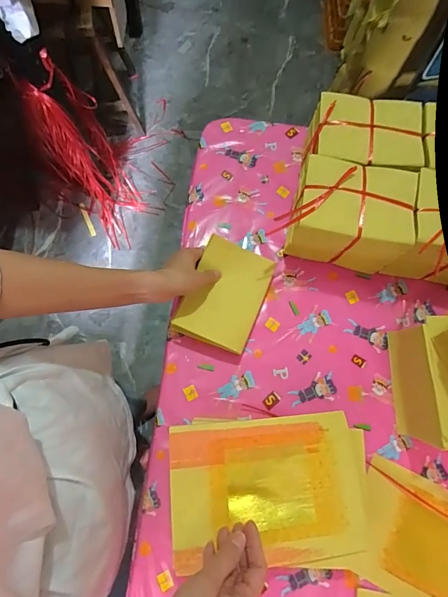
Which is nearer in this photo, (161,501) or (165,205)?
(161,501)

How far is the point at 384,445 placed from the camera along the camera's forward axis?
0.547m

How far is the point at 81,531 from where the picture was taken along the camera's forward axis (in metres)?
0.364

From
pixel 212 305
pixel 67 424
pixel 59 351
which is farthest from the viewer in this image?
pixel 212 305

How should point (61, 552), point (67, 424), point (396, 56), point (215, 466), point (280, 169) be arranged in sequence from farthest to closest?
point (396, 56)
point (280, 169)
point (215, 466)
point (67, 424)
point (61, 552)

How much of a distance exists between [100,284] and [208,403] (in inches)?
10.05

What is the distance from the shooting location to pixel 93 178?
1.255 m

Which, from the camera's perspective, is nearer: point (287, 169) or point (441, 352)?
point (441, 352)

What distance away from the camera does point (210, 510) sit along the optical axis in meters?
0.427

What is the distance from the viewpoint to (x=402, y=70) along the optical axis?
48.58 inches

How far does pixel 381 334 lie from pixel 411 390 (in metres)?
0.108

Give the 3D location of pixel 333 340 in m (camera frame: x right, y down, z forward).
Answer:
(0.181, 0.069, 0.593)

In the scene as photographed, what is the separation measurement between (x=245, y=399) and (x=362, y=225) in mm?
311

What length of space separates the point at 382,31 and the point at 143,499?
143.1 centimetres

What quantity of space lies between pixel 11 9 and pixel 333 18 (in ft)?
4.532

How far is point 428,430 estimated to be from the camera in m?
0.484

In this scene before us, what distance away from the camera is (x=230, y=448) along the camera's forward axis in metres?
0.445

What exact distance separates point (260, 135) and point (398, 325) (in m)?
0.426

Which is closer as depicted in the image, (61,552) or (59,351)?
(61,552)

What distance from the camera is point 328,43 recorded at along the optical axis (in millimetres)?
1573

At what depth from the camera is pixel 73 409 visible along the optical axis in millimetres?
425

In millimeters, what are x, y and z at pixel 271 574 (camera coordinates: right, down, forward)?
(67, 385, 502)

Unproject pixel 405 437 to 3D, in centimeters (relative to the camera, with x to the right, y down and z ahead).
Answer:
(28.0, 21.4, 55.5)
